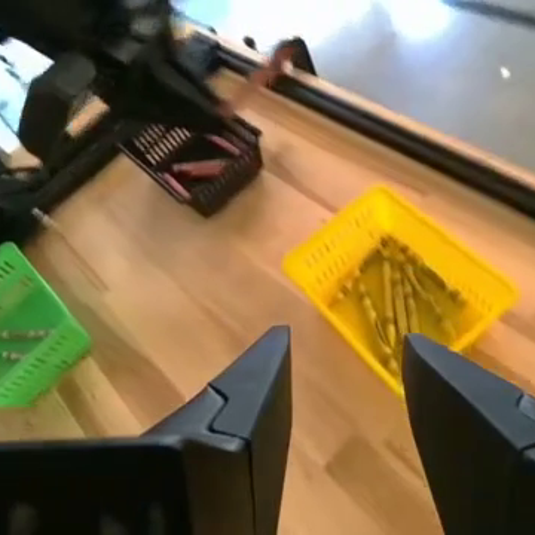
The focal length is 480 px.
depth to the yellow bin seen at 379,216: 42.9 cm.
lateral gap to the yellow bin seen at 379,216: Right: 4.7 cm.
